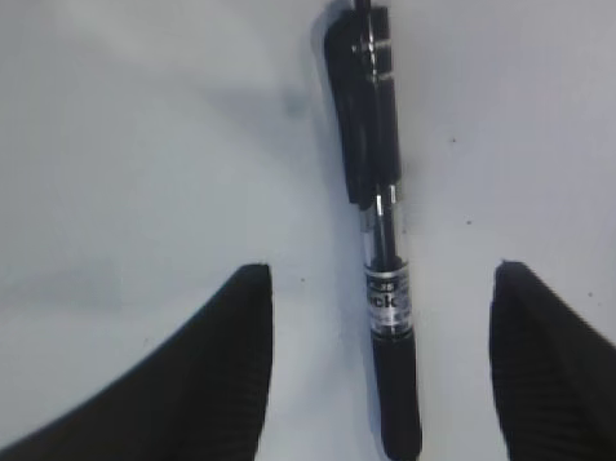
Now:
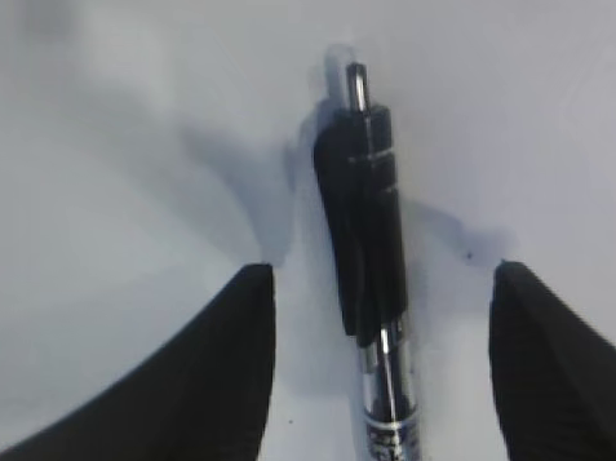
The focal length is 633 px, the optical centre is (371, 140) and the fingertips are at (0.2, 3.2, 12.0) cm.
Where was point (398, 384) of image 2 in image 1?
[391, 241]
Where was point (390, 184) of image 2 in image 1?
[387, 71]
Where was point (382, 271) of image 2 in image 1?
[380, 145]
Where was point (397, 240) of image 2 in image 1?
[393, 119]
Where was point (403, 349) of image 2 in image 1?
[396, 213]
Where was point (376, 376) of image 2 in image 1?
[373, 234]
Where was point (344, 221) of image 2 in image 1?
[348, 102]
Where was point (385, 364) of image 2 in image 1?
[380, 224]
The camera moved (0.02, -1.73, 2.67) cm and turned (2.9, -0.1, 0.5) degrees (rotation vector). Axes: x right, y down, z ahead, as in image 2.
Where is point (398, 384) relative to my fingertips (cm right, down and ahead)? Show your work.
In image 1: (391, 241)
Lens distortion: small
With the camera's turn undone = (391, 241) rotated by (-2.9, 0.1, -0.5) degrees = (393, 274)
Shift in y = 274 - 384 = -110 px
Pixels from centre = 274 - 140 = 134 px
Depth = (focal length × move down - pixels from centre × move ahead) / shift = (633 × (-1.73) - 134 × 2.67) / (-110) = (-1095.09 - 357.78) / (-110) = -1452.87 / (-110) = 13.2 cm
Right of the camera = (x - centre x) × depth / focal length = (398 - 371) × 13.2 / 633 = 0.6 cm
Down from the camera = (y - centre y) × depth / focal length = (384 - 140) × 13.2 / 633 = 5.1 cm
Offset = (right, down, depth) - fingertips = (0.6, 5.1, 13.2) - (0.2, 3.2, 12.0) = (0.4, 1.9, 1.2) cm
Between the fingers? no
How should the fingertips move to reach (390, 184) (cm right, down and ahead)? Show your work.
In image 1: (387, 71)
Lens distortion: small
With the camera's turn undone = (387, 71) rotated by (-2.9, 0.1, -0.5) degrees = (388, 103)
Shift in y = 103 - 184 = -81 px
Pixels from centre = 103 - 140 = -37 px
Depth = (focal length × move down - pixels from centre × move ahead) / shift = (633 × (-1.73) - (-37) × 2.67) / (-81) = (-1095.09 - (-98.79)) / (-81) = -996.3 / (-81) = 12.3 cm
Right of the camera = (x - centre x) × depth / focal length = (390 - 371) × 12.3 / 633 = 0.4 cm
Down from the camera = (y - centre y) × depth / focal length = (184 - 140) × 12.3 / 633 = 0.9 cm
Offset = (right, down, depth) - fingertips = (0.4, 0.9, 12.3) - (0.2, 3.2, 12.0) = (0.2, -2.3, 0.3) cm
Between the fingers? no
